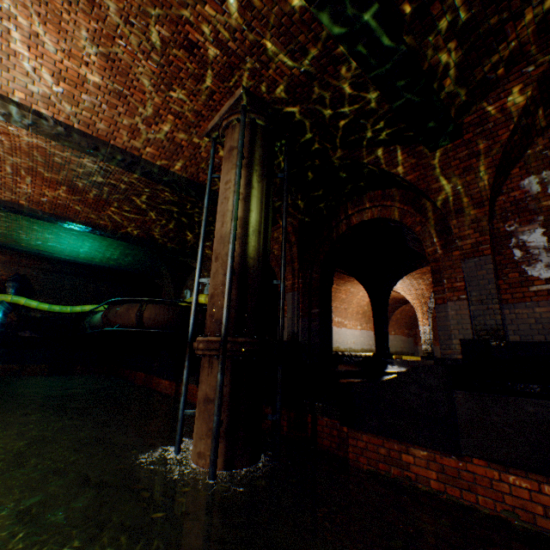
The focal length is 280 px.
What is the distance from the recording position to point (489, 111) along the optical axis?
4.66 m

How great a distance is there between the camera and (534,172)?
5.03 m

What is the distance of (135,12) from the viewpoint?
3775 millimetres

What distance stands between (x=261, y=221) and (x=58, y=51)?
406 cm

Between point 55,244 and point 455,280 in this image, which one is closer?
point 455,280

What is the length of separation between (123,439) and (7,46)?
1358 centimetres

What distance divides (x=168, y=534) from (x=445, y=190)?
7.55 metres

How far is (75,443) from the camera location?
13914 millimetres

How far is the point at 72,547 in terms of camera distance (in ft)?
24.9

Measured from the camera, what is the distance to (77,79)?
15.2 feet

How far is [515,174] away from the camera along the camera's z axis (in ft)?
17.2

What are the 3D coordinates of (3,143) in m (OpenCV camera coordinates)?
(-6.31, -3.04, 6.38)

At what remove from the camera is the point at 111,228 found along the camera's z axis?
9.97 m

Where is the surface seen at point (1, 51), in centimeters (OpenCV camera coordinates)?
(-419, -341, 421)

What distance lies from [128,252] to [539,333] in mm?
14617

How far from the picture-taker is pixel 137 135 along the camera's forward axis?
5672mm

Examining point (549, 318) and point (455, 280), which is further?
point (455, 280)

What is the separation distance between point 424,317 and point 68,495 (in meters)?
17.8

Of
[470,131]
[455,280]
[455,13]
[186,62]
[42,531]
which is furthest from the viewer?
[42,531]

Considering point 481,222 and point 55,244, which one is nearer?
point 481,222

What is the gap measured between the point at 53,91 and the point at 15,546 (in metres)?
11.9

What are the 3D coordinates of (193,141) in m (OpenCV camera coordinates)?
(-1.75, -2.88, 5.93)

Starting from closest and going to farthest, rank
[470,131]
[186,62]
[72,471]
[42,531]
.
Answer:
[186,62], [470,131], [42,531], [72,471]
